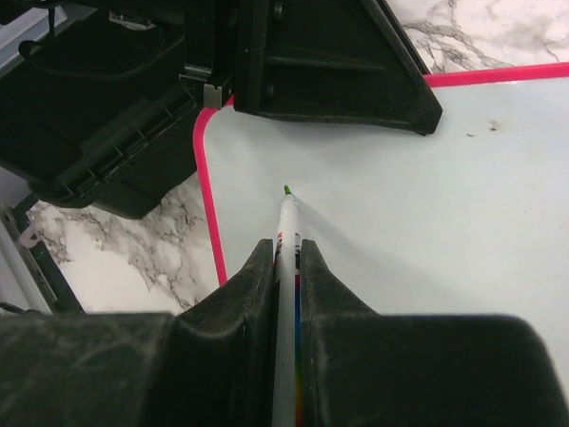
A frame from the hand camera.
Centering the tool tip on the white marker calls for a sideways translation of 0.1 cm to the left.
